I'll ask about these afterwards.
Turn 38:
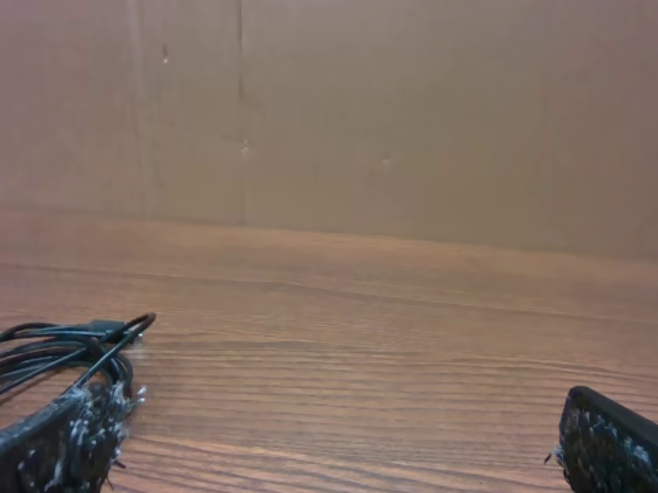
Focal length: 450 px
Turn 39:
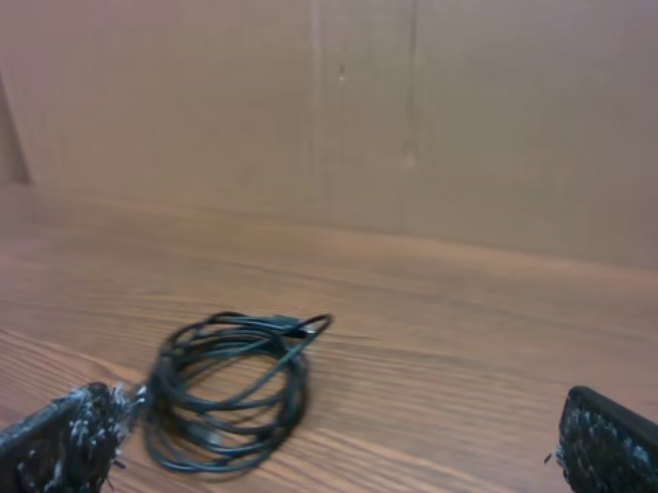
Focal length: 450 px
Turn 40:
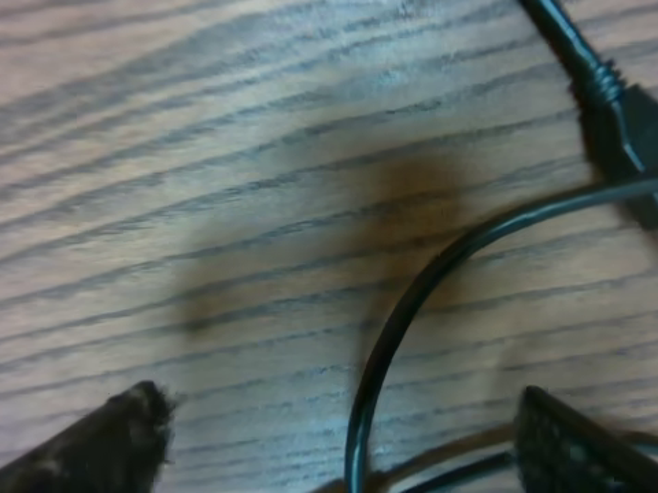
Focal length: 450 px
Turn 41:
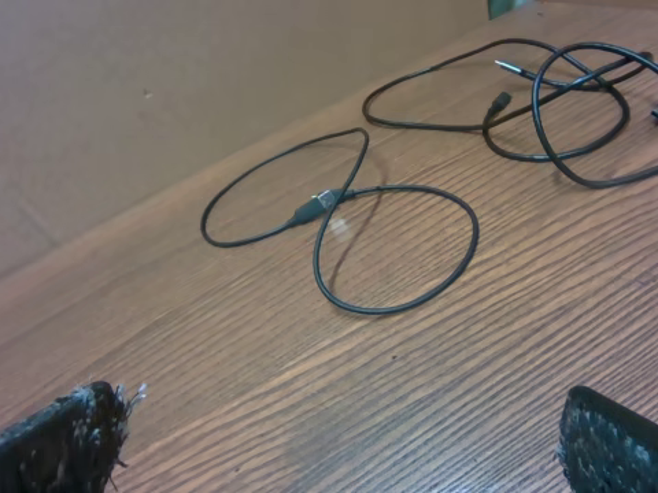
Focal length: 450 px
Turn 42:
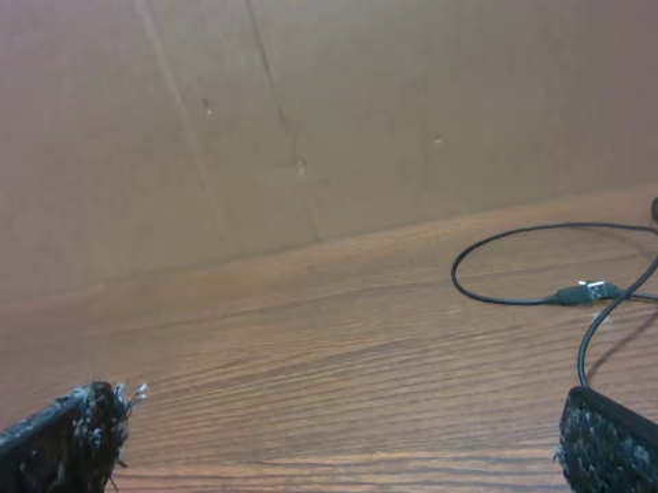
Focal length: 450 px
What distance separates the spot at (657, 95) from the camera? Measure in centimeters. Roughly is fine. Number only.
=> 51
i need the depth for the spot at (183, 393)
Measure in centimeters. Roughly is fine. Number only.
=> 43
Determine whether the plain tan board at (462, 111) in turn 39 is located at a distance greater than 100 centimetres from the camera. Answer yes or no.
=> No
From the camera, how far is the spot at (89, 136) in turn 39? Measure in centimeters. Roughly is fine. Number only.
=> 86
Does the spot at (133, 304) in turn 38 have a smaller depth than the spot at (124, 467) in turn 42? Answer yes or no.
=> No
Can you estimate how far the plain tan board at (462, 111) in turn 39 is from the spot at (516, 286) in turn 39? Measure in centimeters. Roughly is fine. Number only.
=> 23
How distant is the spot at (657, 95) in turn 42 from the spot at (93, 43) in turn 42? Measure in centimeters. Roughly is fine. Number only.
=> 72
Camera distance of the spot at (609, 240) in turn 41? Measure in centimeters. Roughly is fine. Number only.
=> 27
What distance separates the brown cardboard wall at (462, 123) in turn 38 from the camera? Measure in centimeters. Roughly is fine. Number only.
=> 56
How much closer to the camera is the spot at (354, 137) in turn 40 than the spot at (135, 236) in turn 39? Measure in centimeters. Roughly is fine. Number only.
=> 59
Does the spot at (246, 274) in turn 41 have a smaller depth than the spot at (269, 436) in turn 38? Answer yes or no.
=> No
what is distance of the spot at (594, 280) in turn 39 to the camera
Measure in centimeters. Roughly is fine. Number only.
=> 52
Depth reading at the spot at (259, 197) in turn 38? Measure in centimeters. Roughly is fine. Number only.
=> 64
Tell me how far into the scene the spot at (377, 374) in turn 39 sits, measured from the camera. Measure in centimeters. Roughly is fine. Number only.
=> 38
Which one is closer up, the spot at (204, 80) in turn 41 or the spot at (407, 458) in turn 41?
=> spot at (407, 458) in turn 41
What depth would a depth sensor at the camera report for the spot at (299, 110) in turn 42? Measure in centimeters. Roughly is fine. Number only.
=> 59
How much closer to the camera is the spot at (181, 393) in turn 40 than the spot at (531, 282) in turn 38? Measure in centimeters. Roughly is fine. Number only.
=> 41
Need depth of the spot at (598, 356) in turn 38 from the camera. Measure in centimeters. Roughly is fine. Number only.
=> 41
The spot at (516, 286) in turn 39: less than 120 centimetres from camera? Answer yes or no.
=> Yes
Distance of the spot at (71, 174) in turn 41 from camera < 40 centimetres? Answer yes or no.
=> No
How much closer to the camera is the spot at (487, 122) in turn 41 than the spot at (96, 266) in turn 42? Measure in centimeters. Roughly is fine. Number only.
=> 34
